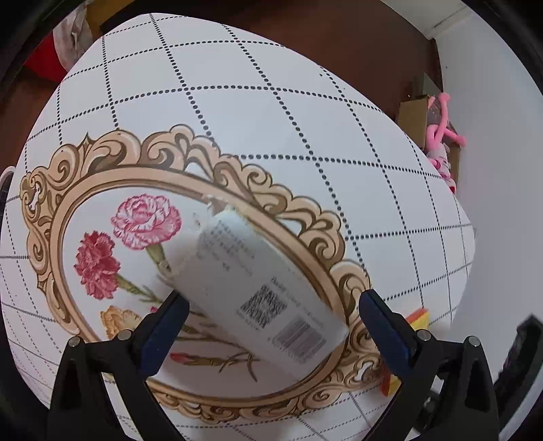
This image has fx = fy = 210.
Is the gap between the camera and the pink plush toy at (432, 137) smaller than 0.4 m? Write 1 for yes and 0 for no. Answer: 0
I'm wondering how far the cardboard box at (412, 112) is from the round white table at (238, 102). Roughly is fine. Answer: 0.81 m
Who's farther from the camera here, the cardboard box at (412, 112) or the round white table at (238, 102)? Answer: the cardboard box
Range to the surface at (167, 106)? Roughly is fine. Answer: 0.10 m
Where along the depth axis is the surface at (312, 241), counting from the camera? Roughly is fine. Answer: 0.13 m
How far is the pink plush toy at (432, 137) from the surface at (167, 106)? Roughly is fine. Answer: 0.79 m
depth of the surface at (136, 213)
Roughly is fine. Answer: 0.10 m
